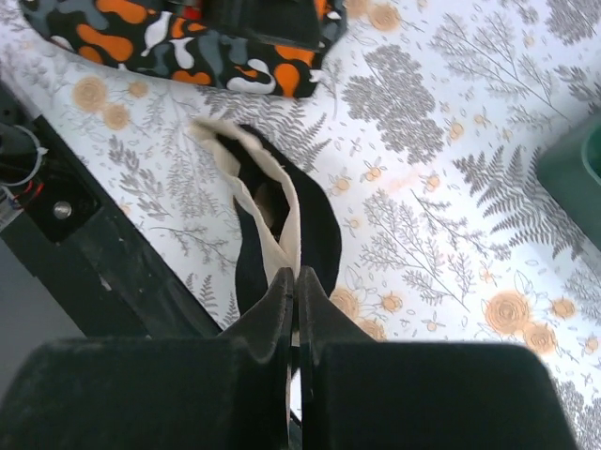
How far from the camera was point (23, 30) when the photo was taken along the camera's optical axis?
0.413 m

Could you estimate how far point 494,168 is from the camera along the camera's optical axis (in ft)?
1.236

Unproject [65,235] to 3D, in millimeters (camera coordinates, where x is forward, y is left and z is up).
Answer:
(403, 260, -7)

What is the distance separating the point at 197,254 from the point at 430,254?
0.801ft

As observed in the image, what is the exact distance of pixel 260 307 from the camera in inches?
3.98

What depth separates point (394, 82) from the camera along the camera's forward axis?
1.264 feet

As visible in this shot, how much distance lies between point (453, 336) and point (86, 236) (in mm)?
406

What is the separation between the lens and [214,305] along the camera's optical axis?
1.285 ft

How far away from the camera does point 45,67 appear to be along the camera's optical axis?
410 millimetres

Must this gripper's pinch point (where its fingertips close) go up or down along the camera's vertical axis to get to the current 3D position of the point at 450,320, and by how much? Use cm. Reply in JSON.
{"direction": "down", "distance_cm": 7.4}

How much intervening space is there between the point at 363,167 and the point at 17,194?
37.9 centimetres

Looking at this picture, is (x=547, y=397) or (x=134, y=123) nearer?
(x=547, y=397)

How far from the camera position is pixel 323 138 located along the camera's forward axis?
0.389 metres

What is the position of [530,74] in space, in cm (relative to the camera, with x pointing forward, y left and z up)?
(37.7, -23.7, 16.0)

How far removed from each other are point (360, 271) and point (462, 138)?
174 mm

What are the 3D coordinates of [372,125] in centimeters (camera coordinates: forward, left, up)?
(38.6, -7.5, 10.9)

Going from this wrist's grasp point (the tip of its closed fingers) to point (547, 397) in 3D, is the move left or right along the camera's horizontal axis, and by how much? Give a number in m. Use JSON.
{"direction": "right", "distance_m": 0.023}

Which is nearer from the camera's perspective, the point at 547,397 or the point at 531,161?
the point at 547,397

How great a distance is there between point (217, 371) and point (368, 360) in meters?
0.014

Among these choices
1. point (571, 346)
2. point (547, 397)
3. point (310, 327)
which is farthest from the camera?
point (571, 346)

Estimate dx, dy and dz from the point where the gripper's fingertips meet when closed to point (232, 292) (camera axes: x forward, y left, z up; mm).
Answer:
(242, 71, -48)

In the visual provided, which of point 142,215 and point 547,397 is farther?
point 142,215

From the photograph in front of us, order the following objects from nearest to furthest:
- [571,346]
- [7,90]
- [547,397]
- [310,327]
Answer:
[547,397]
[310,327]
[571,346]
[7,90]

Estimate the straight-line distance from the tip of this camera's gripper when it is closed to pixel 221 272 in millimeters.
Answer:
258

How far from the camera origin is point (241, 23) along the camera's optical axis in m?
0.165

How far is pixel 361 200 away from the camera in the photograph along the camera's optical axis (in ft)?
1.262

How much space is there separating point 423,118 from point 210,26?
0.271 m
